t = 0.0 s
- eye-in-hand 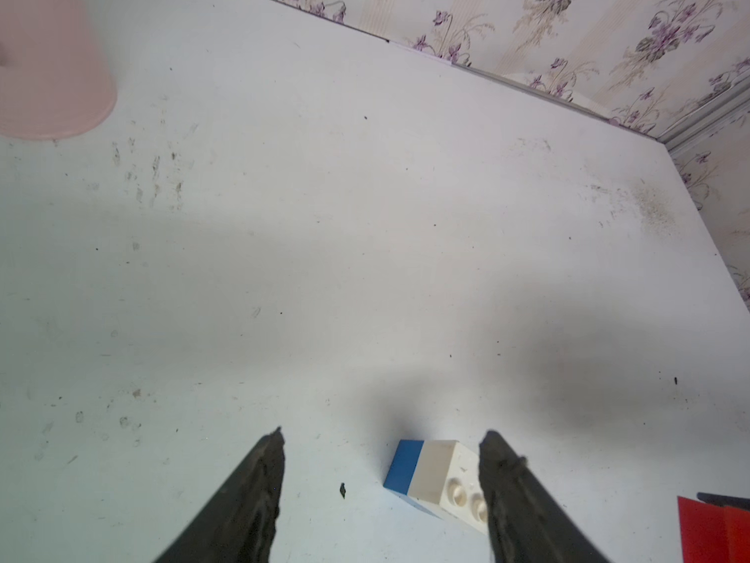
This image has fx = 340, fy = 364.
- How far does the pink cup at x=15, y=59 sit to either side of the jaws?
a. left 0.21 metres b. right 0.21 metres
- a
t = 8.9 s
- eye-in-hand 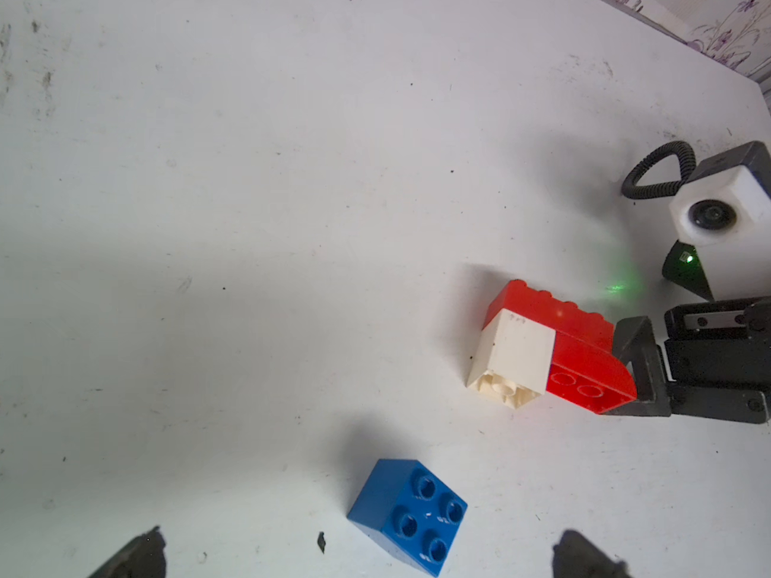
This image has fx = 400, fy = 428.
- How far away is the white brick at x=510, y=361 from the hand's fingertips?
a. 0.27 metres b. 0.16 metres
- b
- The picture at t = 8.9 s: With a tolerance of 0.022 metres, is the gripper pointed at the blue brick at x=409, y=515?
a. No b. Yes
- a
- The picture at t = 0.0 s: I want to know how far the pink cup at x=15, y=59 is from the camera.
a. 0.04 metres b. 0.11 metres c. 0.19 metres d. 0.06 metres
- c
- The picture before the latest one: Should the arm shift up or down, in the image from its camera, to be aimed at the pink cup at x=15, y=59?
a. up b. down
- a
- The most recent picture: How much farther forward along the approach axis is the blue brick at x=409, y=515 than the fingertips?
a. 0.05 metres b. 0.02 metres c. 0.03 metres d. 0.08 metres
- a
